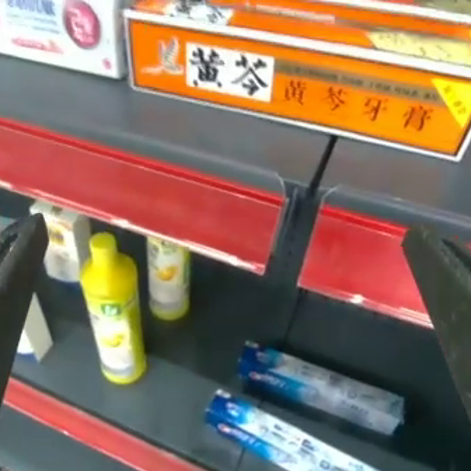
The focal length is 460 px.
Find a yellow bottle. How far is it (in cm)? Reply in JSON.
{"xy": [110, 285], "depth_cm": 46.9}
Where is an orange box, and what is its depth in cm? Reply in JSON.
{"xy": [383, 82], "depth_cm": 22.5}
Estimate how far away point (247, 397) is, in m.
0.590
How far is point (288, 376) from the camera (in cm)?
57.4
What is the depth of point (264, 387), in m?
0.591
